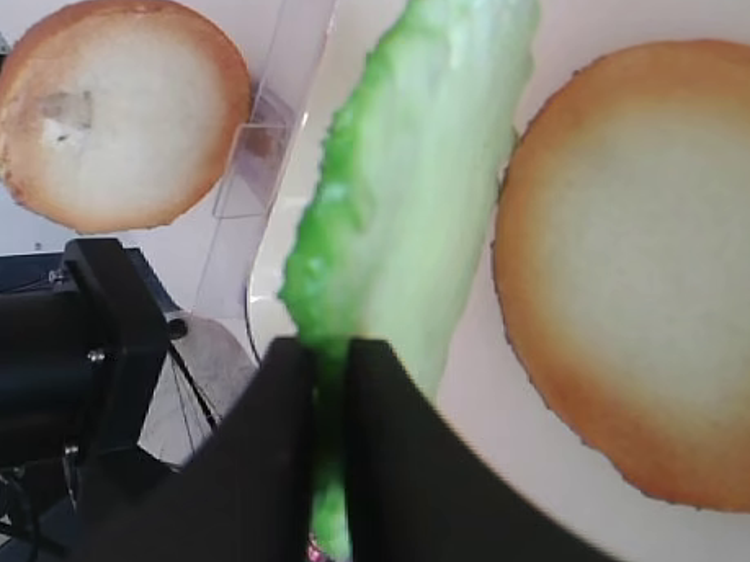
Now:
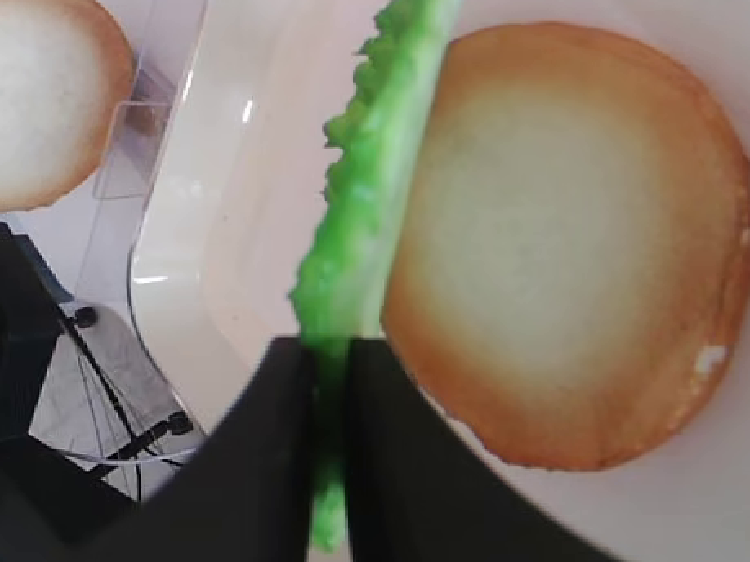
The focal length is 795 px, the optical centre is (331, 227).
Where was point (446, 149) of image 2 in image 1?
[585, 172]
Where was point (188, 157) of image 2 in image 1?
[307, 178]
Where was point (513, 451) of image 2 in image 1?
[657, 486]
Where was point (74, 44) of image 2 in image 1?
[196, 69]
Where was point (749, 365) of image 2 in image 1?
out of view
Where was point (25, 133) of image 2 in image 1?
[148, 154]
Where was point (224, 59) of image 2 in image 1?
[345, 82]
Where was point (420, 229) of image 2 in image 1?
[555, 254]
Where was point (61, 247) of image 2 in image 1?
[173, 264]
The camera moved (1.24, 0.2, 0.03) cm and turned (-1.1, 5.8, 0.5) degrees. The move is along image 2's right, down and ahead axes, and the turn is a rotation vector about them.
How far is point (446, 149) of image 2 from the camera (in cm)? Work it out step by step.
In image 1: (585, 172)
Lens distortion: small
With the camera's turn undone = (585, 172) rotated by (1.1, -5.8, -0.5) degrees = (499, 156)
Disparity in x = 499 - 446 = 53 px
Pixels from centre = 499 - 331 = 168 px
Depth = (focal length · move right - pixels from centre · move ahead) / disparity = (795 · 1.24 - 168 · 0.03) / 53 = (985.8 - 5.04) / 53 = 980.76 / 53 = 18.5 cm
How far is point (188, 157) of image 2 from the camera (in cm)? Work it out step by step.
In image 1: (307, 178)
Lens distortion: small
With the camera's turn undone = (307, 178) rotated by (1.1, -5.8, -0.5) degrees = (225, 163)
Disparity in x = 225 - 188 = 37 px
Pixels from centre = 225 - 331 = -106 px
Depth = (focal length · move right - pixels from centre · move ahead) / disparity = (795 · 1.24 - (-106) · 0.03) / 37 = (985.8 - (-3.18)) / 37 = 988.98 / 37 = 26.7 cm
